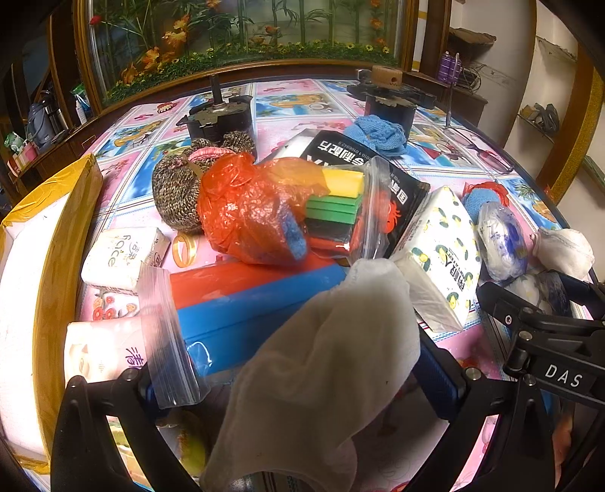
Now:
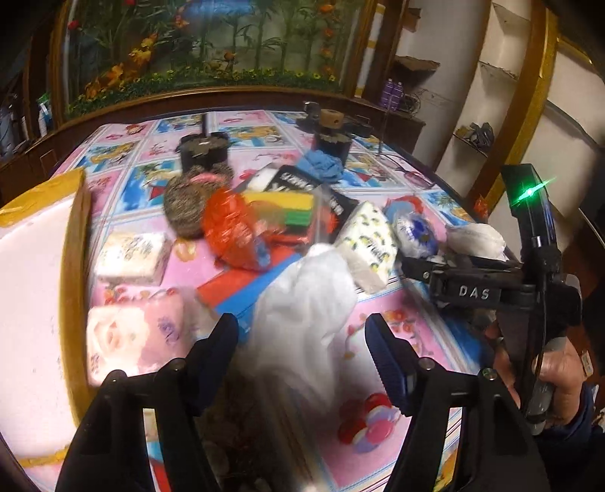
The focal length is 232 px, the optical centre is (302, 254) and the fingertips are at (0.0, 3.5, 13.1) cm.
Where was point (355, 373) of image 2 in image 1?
[387, 454]
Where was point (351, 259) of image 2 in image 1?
[419, 286]
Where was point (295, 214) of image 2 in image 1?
[335, 204]
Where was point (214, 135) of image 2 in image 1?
[233, 101]
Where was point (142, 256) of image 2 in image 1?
[126, 261]
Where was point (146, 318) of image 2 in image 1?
[115, 345]
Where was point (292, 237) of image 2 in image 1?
[329, 243]
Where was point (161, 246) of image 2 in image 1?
[150, 247]
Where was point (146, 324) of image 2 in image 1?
[115, 353]
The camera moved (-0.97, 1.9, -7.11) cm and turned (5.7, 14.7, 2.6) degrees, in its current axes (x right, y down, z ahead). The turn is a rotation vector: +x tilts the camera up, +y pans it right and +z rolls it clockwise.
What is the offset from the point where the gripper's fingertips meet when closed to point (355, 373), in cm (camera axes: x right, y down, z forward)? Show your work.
In image 1: (387, 454)
Lens distortion: too large to triangulate
Depth ≈ 14.3 cm
Right of the camera ≈ 3.7 cm
Down from the camera ≈ 8.2 cm
Offset = (right, down, depth) - fingertips = (3.7, 8.2, 14.3) - (0.0, 3.5, 13.1) = (3.7, 4.7, 1.2) cm
Is that point where the fingertips would close? no
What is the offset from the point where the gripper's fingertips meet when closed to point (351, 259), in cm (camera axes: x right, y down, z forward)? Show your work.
In image 1: (419, 286)
Lens distortion: significant, but it mostly cancels in the depth
With the camera's turn undone = (419, 286) rotated by (-5.7, -14.7, -2.6) degrees = (355, 302)
Disparity in y = 302 - 259 = 43 px
Pixels from centre = 302 - 254 = 48 px
Depth = (focal length · move down - pixels from centre · move ahead) / disparity = (232 · 1.9 - 48 · (-7.11)) / 43 = (440.8 - (-341.28)) / 43 = 782.08 / 43 = 18.2 cm
Right of the camera = (x - centre x) · depth / focal length = (351 - 302) · 18.2 / 232 = 3.8 cm
Down from the camera = (y - centre y) · depth / focal length = (259 - 254) · 18.2 / 232 = 0.4 cm
Offset = (right, down, depth) - fingertips = (3.8, 0.4, 18.2) - (0.0, 3.5, 13.1) = (3.8, -3.1, 5.1) cm
Is that point where the fingertips would close? no
